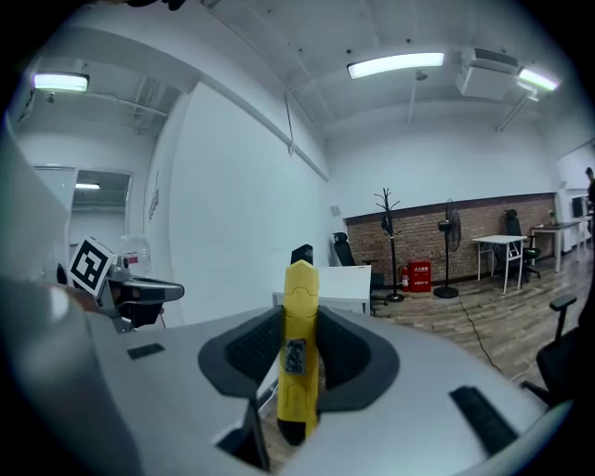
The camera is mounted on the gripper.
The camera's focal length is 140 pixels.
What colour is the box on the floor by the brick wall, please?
The box on the floor is red.
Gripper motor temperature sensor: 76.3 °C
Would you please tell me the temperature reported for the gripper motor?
The gripper motor temperature is reported as 76.3 °C.
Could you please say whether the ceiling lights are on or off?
The ceiling lights are on.
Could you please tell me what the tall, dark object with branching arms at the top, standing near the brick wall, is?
A coat rack
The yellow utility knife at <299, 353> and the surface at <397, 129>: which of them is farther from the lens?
The surface at <397, 129>.
